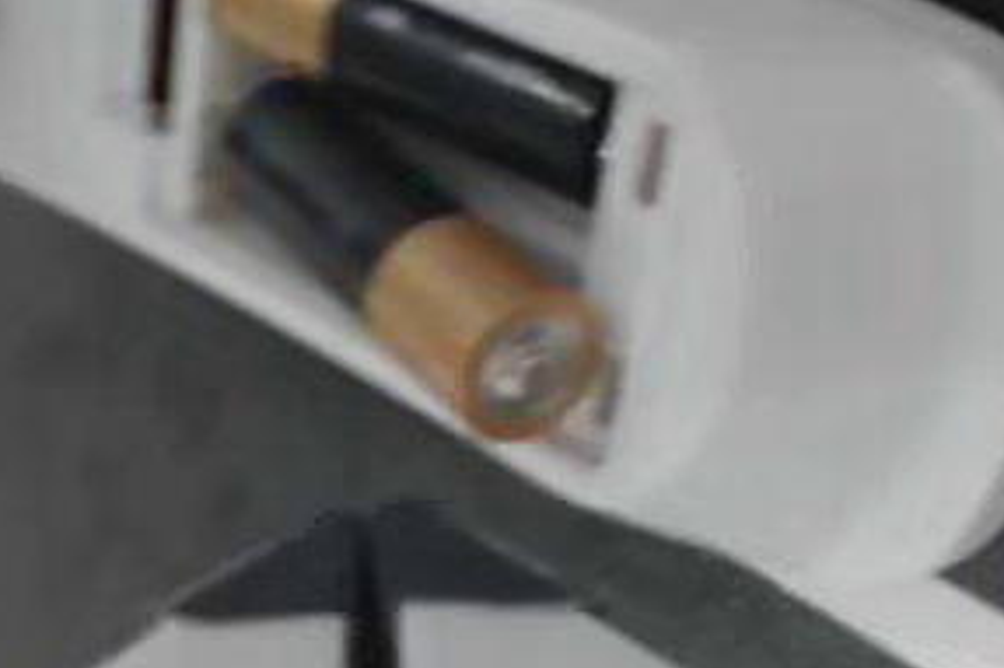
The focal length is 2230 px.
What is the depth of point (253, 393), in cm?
25.8
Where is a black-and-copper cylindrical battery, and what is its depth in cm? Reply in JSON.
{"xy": [508, 344], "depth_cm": 17.9}
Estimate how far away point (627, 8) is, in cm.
17.4
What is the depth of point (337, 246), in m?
0.198
